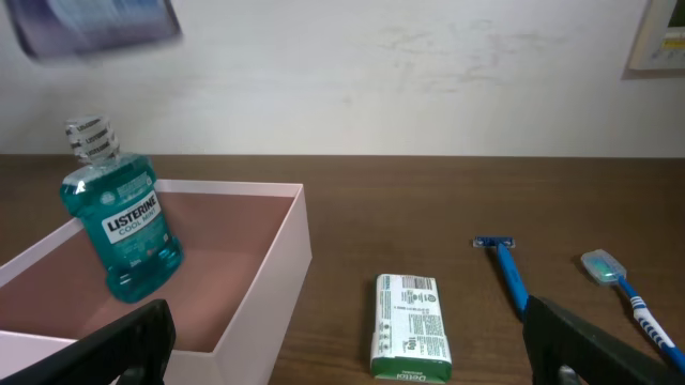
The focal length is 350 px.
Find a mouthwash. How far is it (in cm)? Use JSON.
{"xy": [108, 194], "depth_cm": 28.4}
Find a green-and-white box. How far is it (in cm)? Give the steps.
Pixel: (410, 347)
Opposite edges: (375, 326), (443, 330)
Size in the image = √((443 − 375)² + (330 − 326)²) = 68 px
Real size ≈ 5.1 cm
Distance from the camera = focal length × real size ÷ size in the image = 350 × 5.1 ÷ 68 = 26.2 cm
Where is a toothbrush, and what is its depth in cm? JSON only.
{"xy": [605, 268], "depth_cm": 32.5}
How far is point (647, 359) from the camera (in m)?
0.062
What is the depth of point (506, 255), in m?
0.352
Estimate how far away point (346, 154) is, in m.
0.637
